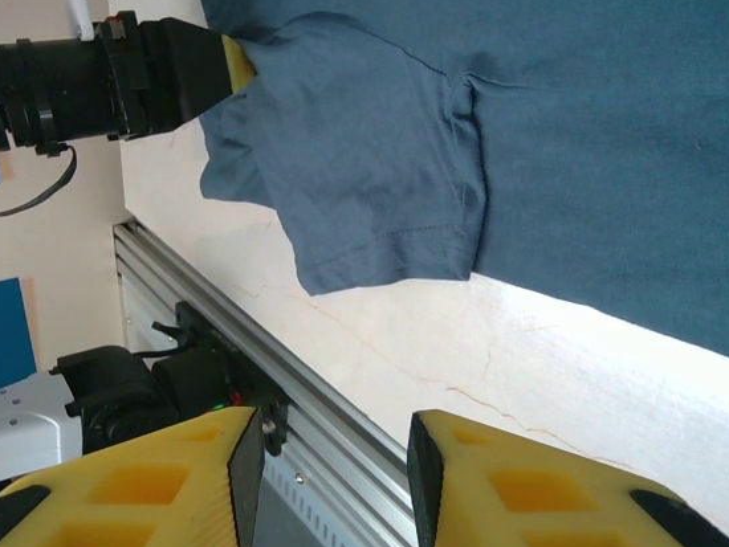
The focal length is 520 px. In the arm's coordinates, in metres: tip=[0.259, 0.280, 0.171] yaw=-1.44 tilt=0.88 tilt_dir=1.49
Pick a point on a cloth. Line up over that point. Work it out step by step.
Cloth: pixel (601, 44)
Going straight down, the gripper lands at: (661, 257)
Offset right in the picture ~ -0.033 m
Offset up in the picture ~ 0.075 m
Picture right, in the arm's axes = (cos(yaw), sin(yaw)) = (cos(-1.44), sin(-1.44)) = (0.130, -0.991)
Picture up, in the arm's axes = (-sin(yaw), cos(yaw)) = (0.991, 0.130)
Move = offset right * picture right + offset up * picture up = -0.033 * (0.130, -0.991) + 0.075 * (0.991, 0.130) = (0.070, 0.042) m
Target = tip + move = (0.259, 0.280) + (0.070, 0.042) = (0.329, 0.322) m
Distance to move = sqrt(0.070**2 + 0.042**2) = 0.082 m
Lined up to begin with (within 0.02 m)? 0.082 >= 0.02, so no
